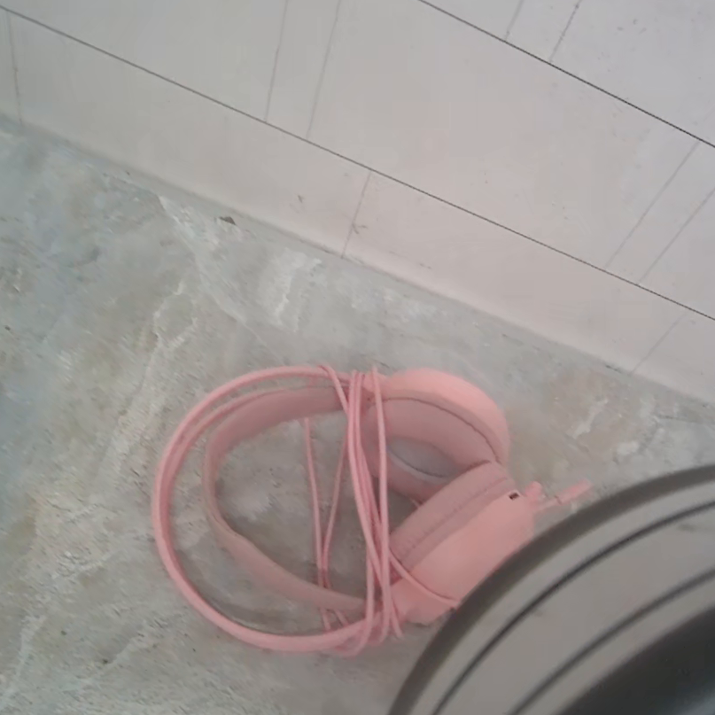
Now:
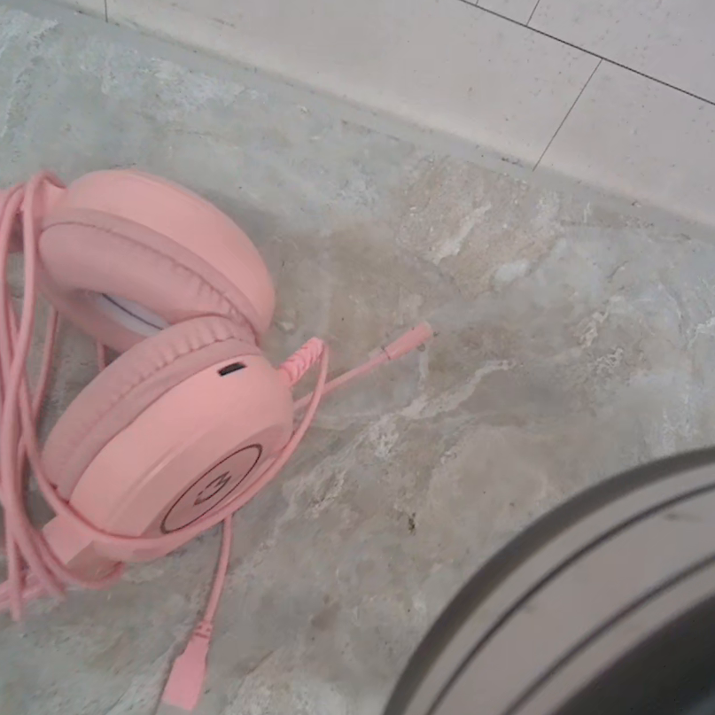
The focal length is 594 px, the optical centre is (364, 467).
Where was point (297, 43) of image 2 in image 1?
[471, 282]
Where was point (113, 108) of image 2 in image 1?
[360, 317]
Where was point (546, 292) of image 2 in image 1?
[653, 465]
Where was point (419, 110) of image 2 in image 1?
[550, 329]
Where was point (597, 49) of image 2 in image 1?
[685, 302]
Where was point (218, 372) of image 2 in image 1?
[509, 497]
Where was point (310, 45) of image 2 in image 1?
[480, 283]
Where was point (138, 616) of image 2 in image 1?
[404, 668]
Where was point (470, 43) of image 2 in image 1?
[595, 291]
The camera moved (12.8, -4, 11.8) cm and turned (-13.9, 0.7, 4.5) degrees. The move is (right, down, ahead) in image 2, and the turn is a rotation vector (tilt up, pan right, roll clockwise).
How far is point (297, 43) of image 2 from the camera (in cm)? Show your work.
Match in image 1: (471, 282)
Lens distortion: small, but non-square pixels can throw off triangulation
Estimated depth: about 41.7 cm
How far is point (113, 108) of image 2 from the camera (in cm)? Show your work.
Match in image 1: (360, 317)
Lens distortion: small, but non-square pixels can throw off triangulation
Estimated depth: about 36.4 cm
